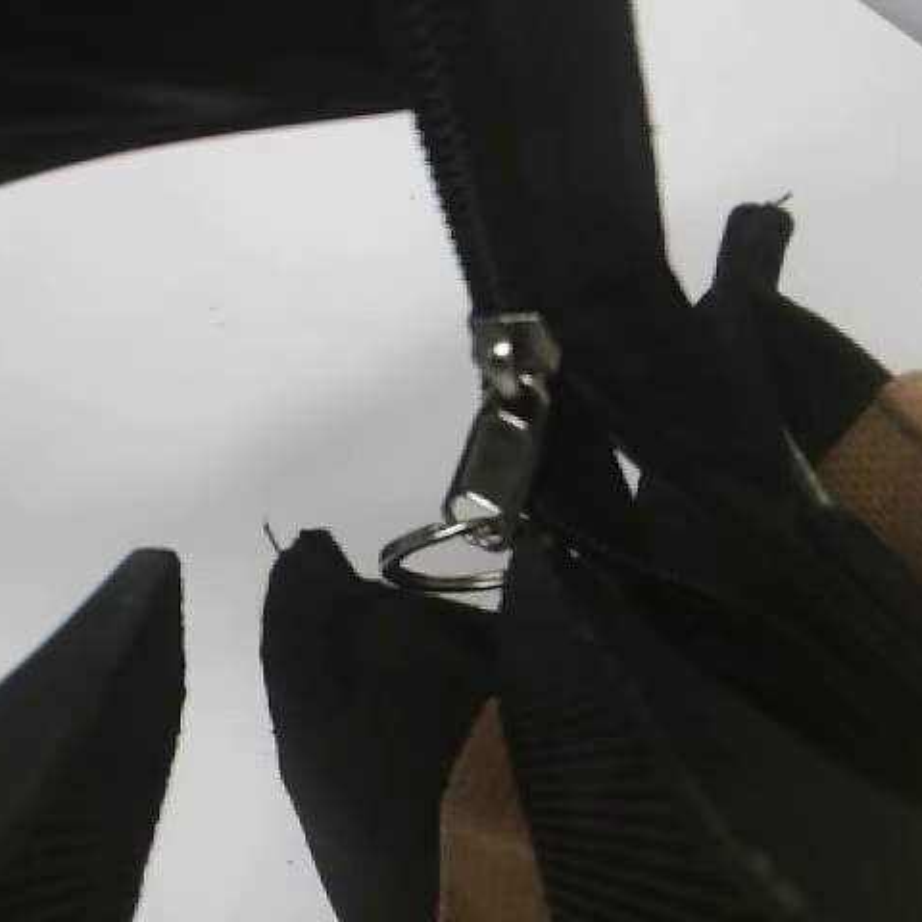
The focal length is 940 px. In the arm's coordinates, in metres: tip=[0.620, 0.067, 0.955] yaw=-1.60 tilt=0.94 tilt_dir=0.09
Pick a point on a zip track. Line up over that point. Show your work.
Zip track: at (454, 173)
Going straight down, the gripper lands at: (365, 671)
Gap right in the image: about 0.019 m
Gap up in the image: about 0.036 m
Image right, in the arm's axes = (cos(yaw), sin(yaw)) = (cos(-1.60), sin(-1.60)) = (-0.029, -1.000)
Image up, in the arm's axes = (-sin(yaw), cos(yaw)) = (1.000, -0.029)
Move = gap right * image right + gap up * image up = 0.019 * (-0.029, -1.000) + 0.036 * (1.000, -0.029) = (0.035, -0.020) m
New position = tip + move = (0.620, 0.067) + (0.035, -0.020) = (0.655, 0.047) m
Distance to move = sqrt(0.035^2 + (-0.020)^2) = 0.040 m
Lined up before the move (within 0.02 m)? 0.040 >= 0.02, so no
